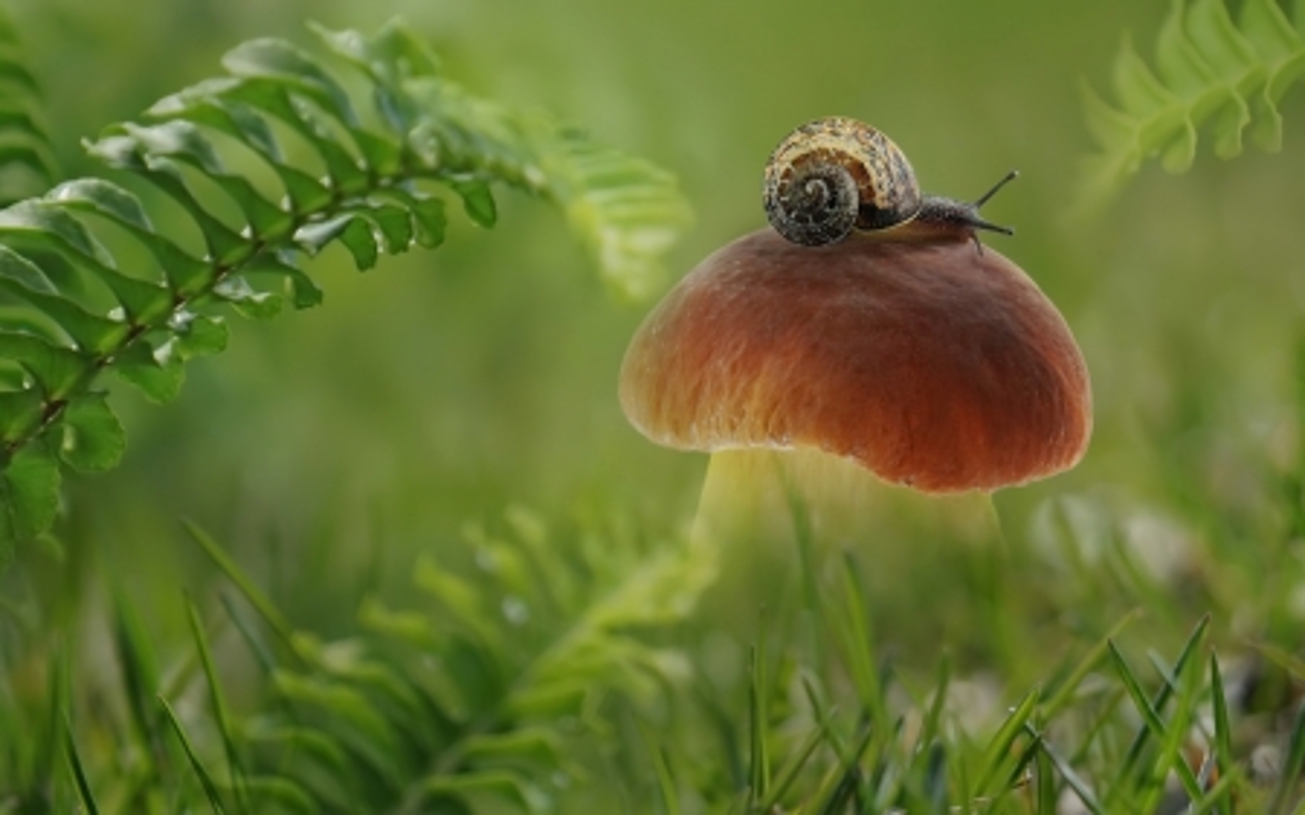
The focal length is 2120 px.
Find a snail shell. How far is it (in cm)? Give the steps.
Pixel: (839, 184)
Edges: (767, 187), (914, 178)
Apparent span = sqrt((914 - 767)^2 + (187 - 178)^2) = 147 px
True span: about 1.9 cm
Depth = focal length * true span / apparent span = 2120 * 1.9 / 147 = 27.4 cm
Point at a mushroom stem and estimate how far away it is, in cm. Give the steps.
Pixel: (827, 503)
Edges: (703, 491), (999, 523)
Apparent span = sqrt((999 - 703)^2 + (523 - 491)^2) = 298 px
True span: about 4.6 cm
Depth = focal length * true span / apparent span = 2120 * 4.6 / 298 = 32.7 cm
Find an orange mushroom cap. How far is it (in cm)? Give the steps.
Pixel: (865, 363)
Edges: (633, 340), (1086, 381)
Apparent span = sqrt((1086 - 633)^2 + (381 - 340)^2) = 455 px
True span: about 5.7 cm
Depth = focal length * true span / apparent span = 2120 * 5.7 / 455 = 26.6 cm
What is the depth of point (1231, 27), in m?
0.301
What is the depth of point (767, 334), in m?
0.269
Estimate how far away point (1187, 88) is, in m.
0.301
